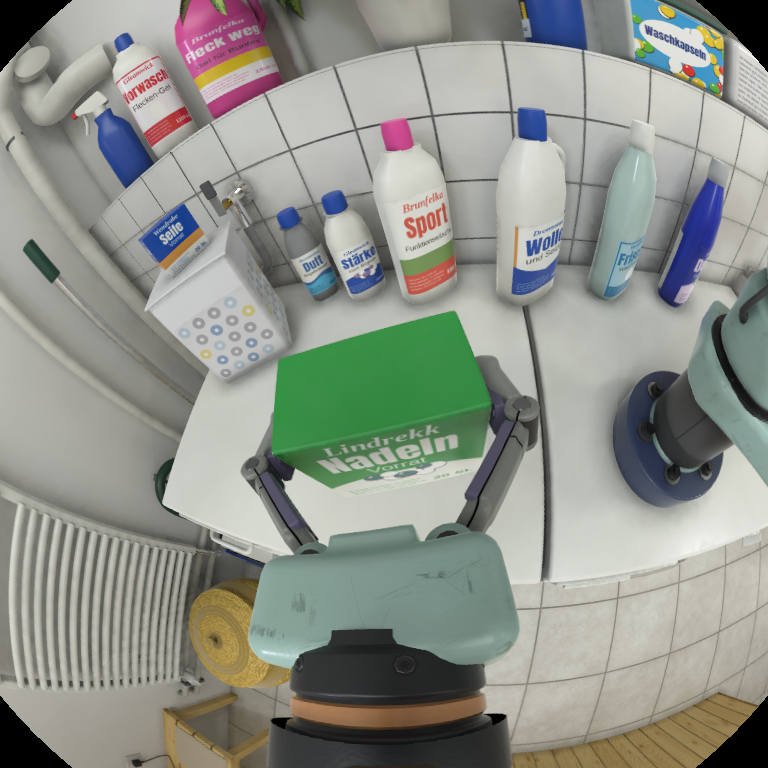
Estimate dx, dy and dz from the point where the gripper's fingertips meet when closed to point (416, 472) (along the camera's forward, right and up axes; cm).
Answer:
(0.9, 1.6, -3.5)

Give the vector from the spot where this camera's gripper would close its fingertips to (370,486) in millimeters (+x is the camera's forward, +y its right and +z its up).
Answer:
(20, -6, -45)

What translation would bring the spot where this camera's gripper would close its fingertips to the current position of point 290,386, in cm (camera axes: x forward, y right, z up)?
(-1.5, -3.7, 0.7)

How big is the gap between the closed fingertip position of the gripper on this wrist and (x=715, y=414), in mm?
271

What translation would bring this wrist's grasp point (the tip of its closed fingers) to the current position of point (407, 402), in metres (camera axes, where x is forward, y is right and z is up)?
(-0.031, 0.008, 0.002)

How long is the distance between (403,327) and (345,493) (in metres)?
0.096

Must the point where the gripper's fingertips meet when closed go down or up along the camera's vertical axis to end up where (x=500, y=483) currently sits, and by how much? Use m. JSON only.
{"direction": "down", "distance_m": 0.018}

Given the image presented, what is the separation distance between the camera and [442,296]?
480 mm

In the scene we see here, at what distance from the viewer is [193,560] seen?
32.84 inches

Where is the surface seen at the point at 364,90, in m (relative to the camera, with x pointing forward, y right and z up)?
(0.266, -0.027, 0.402)

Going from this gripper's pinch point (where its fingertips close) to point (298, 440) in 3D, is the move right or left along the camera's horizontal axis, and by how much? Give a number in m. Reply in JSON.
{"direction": "left", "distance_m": 0.029}

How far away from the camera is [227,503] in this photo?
375 mm

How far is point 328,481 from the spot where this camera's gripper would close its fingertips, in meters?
0.046

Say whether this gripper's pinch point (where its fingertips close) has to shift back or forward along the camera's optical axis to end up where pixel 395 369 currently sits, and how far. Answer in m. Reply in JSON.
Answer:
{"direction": "back", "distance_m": 0.023}

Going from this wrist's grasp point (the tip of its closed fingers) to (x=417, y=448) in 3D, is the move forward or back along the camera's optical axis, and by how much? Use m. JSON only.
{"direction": "back", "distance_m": 0.018}

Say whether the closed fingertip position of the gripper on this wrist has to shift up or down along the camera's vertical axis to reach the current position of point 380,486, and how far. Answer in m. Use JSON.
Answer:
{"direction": "down", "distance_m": 0.046}

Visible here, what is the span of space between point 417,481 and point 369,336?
83mm

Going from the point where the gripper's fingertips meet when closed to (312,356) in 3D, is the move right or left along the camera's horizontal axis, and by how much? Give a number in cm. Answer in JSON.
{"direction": "left", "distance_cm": 2.9}

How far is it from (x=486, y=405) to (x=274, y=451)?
75mm

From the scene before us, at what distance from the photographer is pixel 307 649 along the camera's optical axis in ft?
0.123
